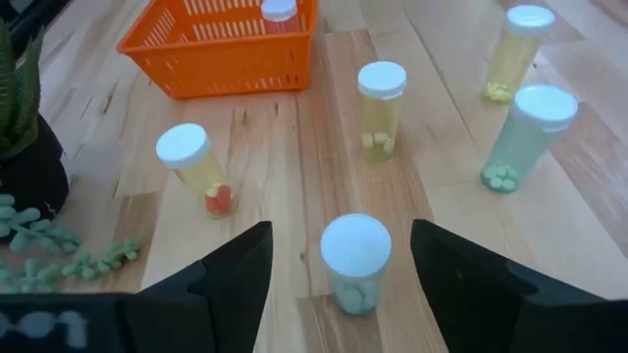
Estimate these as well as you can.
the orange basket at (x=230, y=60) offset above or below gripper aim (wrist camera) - 5.8 centimeters up
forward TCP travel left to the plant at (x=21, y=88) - 7.9 centimeters
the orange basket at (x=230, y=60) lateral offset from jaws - 7.6 centimeters to the left
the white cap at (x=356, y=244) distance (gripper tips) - 1.0 centimeters
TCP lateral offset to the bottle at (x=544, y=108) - 9.6 centimeters to the right
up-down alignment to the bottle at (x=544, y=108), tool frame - 3.6 centimeters up
